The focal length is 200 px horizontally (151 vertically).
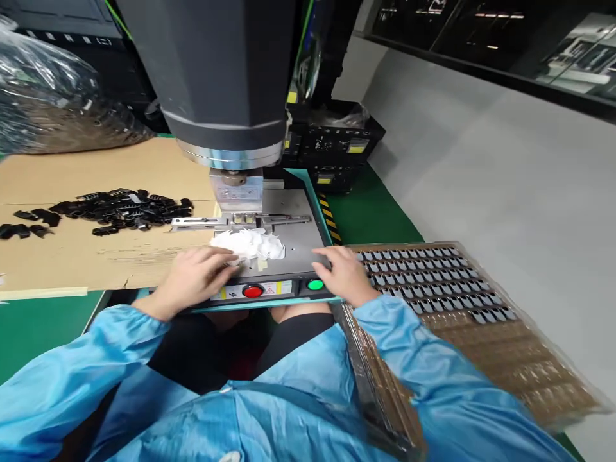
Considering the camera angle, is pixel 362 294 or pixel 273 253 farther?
pixel 273 253

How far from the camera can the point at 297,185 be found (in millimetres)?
668

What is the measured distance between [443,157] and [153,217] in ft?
6.505

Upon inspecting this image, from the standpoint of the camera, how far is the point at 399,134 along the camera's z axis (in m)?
1.892

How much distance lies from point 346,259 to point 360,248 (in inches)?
12.98

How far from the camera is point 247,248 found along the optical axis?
452mm

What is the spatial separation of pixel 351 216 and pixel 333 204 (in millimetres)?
219

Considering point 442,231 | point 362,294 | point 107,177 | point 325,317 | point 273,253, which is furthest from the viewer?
point 442,231

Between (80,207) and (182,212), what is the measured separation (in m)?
0.224

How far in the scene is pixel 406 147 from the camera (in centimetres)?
193.0

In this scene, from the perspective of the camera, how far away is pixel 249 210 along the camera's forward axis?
0.407 meters

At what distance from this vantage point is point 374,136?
126.2cm

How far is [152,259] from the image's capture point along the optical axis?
41.4 centimetres

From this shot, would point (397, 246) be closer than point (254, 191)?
No

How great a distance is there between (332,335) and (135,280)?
1.529 feet

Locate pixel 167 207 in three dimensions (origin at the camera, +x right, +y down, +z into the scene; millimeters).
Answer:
(-345, -77, 475)

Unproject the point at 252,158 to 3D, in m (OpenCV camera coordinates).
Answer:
(-0.076, -0.131, 0.272)

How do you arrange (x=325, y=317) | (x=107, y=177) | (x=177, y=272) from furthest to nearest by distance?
(x=107, y=177) > (x=325, y=317) > (x=177, y=272)

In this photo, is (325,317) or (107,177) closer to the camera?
(325,317)

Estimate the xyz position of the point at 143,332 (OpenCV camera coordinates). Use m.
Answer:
(-0.223, 0.184, 0.262)

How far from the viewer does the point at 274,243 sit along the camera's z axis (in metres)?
0.485

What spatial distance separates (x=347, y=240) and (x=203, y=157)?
4.930ft

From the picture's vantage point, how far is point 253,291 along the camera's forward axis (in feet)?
1.467
